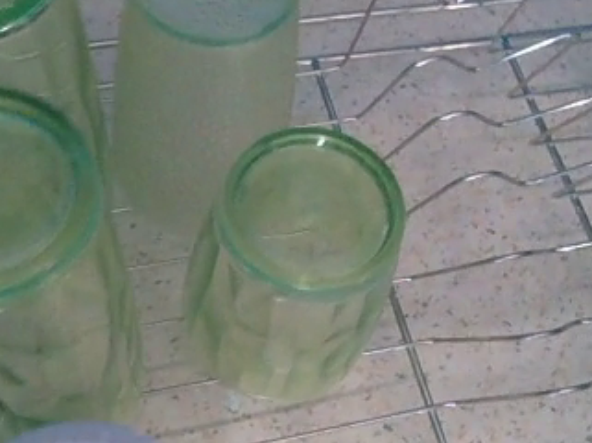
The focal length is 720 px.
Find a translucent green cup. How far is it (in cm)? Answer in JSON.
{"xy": [292, 266], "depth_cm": 22.7}
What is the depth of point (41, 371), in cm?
20.8
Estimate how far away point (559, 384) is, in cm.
34.4
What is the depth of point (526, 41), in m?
0.423
